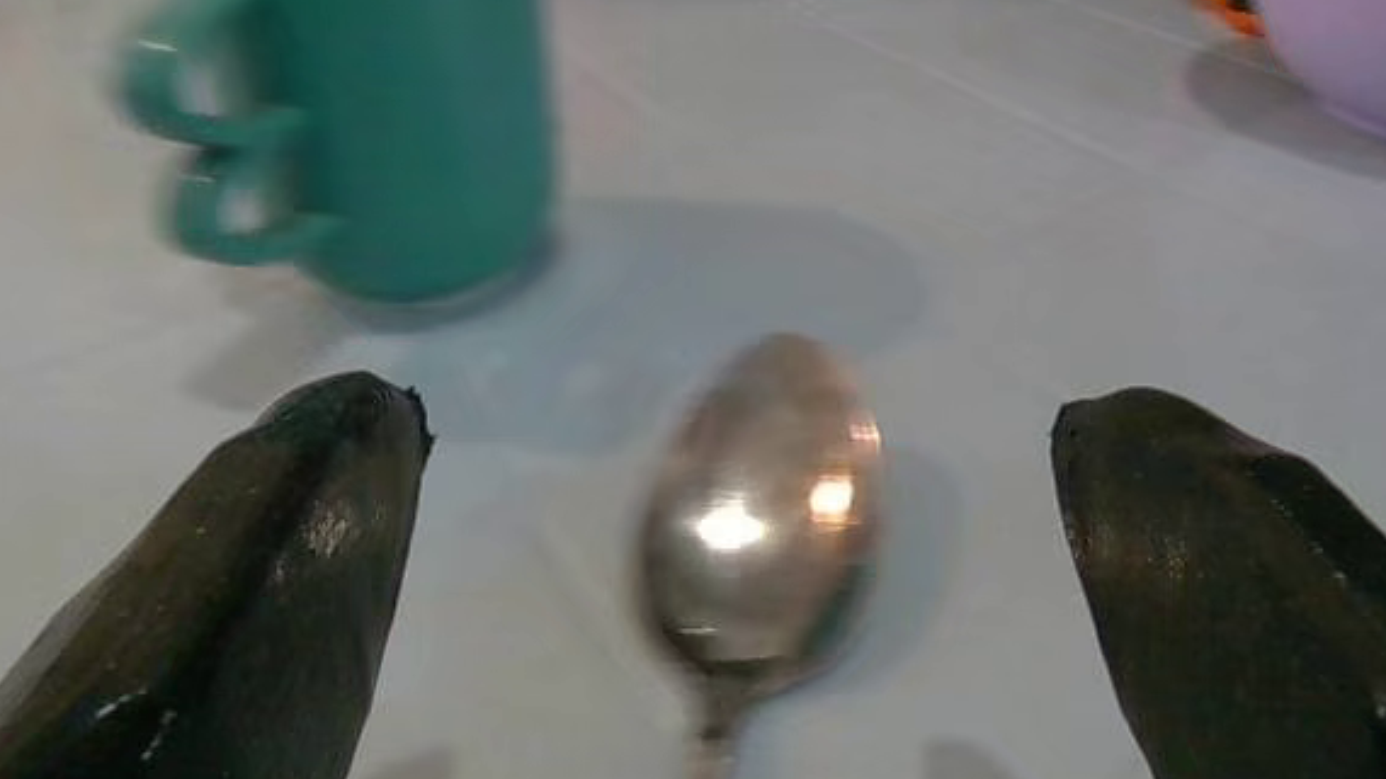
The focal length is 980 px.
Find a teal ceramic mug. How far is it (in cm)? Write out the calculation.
Location: (370, 71)
Edges: (117, 91), (544, 63)
Apparent size = √((544 - 117)² + (91 - 63)²) = 428 px
True size ≈ 8.8 cm
Distance = focal length · true size / apparent size = 980 · 8.8 / 428 = 20.1 cm
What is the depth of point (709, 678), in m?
0.151
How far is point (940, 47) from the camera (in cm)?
38.1
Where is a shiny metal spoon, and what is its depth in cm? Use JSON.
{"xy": [756, 515], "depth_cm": 15.3}
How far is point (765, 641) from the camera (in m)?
0.149
